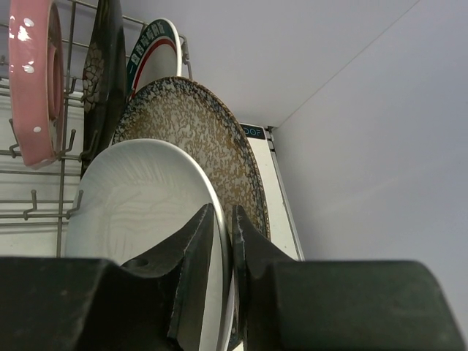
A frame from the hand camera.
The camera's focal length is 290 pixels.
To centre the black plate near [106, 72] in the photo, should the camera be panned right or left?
left
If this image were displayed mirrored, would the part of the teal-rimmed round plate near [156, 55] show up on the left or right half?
right
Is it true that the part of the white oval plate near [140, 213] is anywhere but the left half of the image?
no
